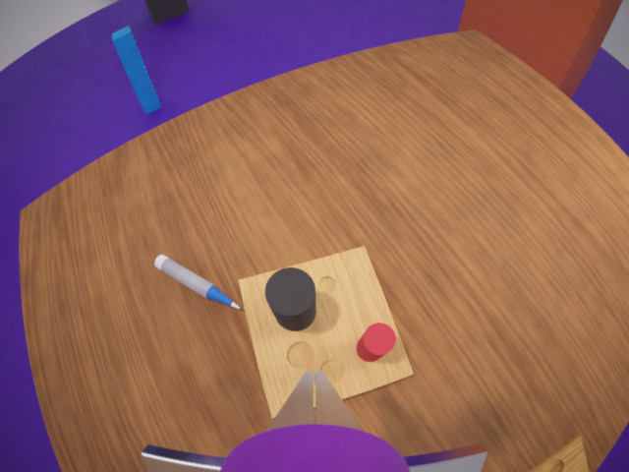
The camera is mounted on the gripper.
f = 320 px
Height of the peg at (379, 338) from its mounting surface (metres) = 0.053
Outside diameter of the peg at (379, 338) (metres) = 0.028
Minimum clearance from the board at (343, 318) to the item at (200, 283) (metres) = 0.005
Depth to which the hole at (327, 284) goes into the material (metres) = 0.003
